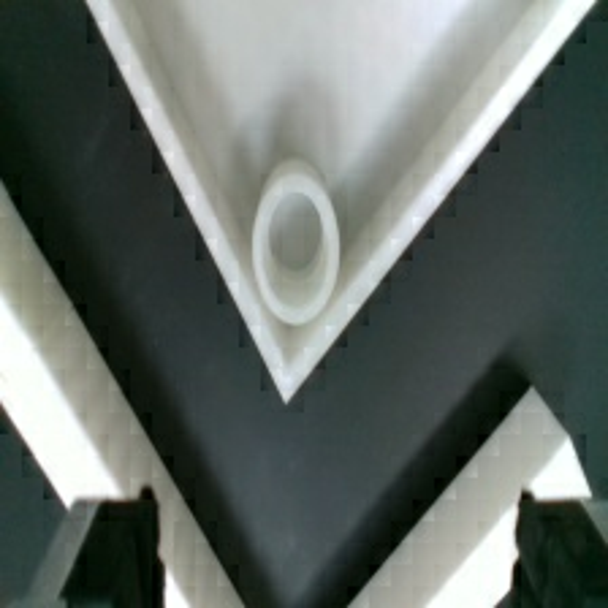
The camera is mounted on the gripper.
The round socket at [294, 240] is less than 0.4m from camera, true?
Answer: Yes
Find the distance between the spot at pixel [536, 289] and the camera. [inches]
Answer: Approximately 7.7in.
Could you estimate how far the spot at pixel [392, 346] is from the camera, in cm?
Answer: It's 19.7cm away.
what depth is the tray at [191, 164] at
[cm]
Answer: The camera is 15.2cm from the tray at [191, 164].
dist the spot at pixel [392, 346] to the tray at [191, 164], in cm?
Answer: My estimate is 10.0cm.
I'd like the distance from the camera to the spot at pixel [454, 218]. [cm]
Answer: Looks like 18.8cm.
